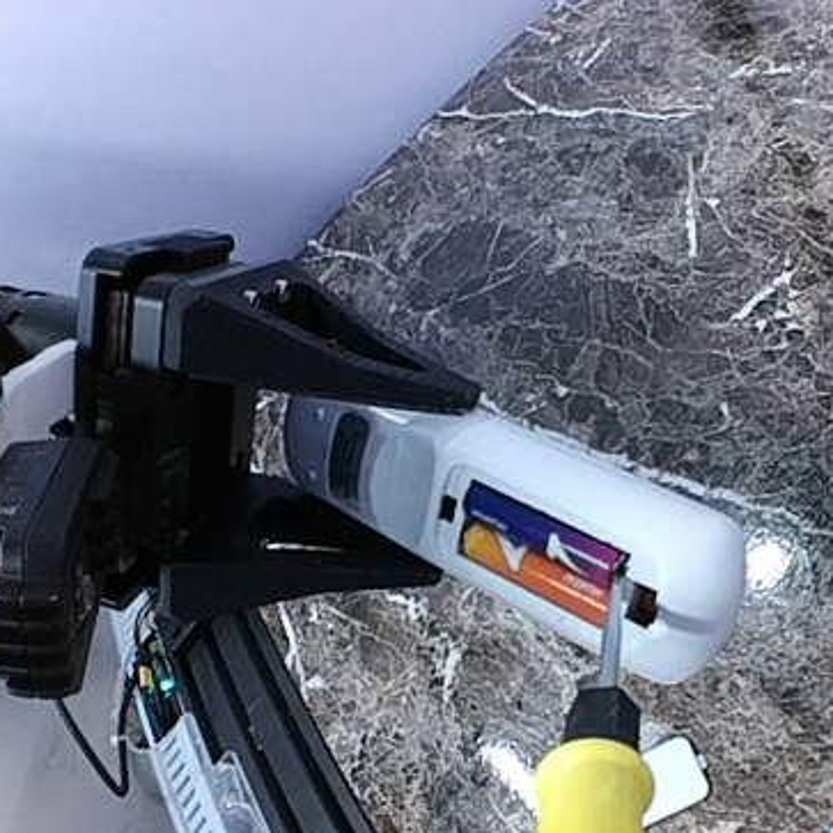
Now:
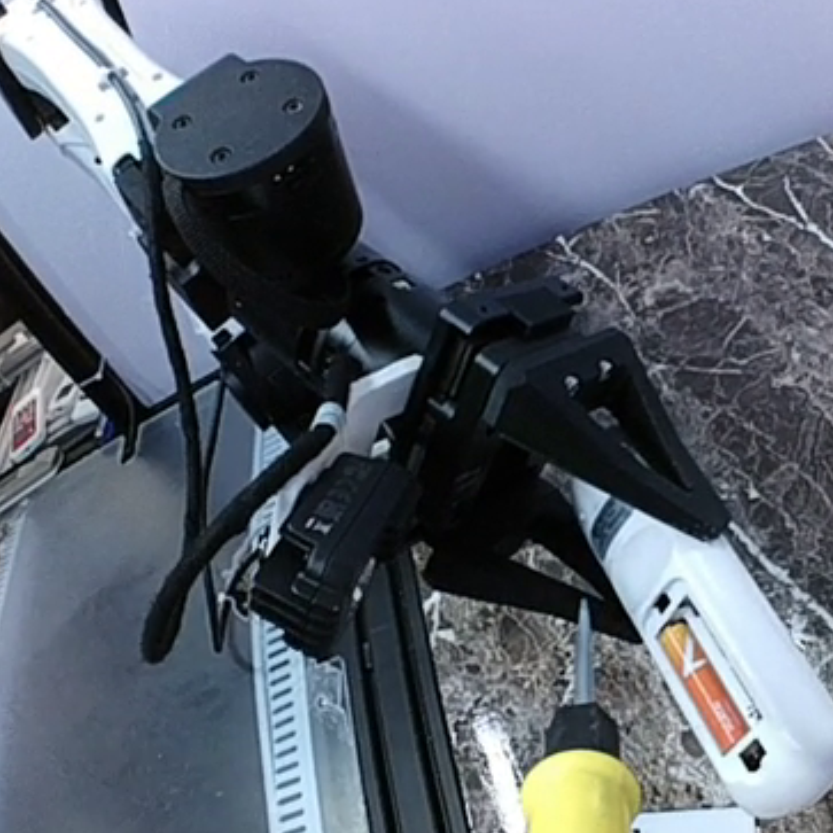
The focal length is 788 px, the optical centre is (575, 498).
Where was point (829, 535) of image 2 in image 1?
[657, 395]
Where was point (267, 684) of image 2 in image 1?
[180, 809]
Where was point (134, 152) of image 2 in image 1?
out of view
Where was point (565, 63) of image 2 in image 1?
[241, 71]
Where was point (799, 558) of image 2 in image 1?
[633, 434]
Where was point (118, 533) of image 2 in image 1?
[23, 721]
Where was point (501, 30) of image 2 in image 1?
[164, 69]
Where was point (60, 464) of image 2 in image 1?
out of view
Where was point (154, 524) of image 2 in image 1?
hidden
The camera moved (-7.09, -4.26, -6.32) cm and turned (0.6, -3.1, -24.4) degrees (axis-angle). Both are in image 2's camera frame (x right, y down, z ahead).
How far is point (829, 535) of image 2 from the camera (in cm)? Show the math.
In image 1: (657, 395)
Lens distortion: too large to triangulate
Depth ≈ 43.8 cm
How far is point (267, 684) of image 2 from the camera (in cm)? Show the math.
In image 1: (180, 809)
Lens distortion: too large to triangulate
Depth ≈ 49.0 cm
